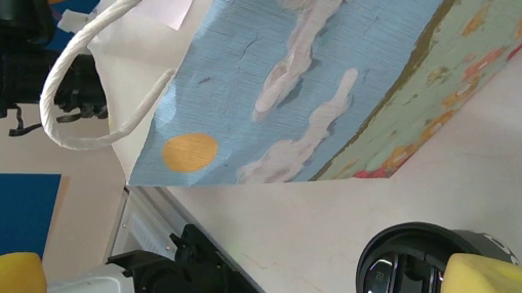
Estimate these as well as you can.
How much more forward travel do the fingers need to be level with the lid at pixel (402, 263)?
Close to 113 millimetres.
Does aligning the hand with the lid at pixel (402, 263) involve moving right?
Yes.
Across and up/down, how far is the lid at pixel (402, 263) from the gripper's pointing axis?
Move 97 millimetres to the right and 109 millimetres down.
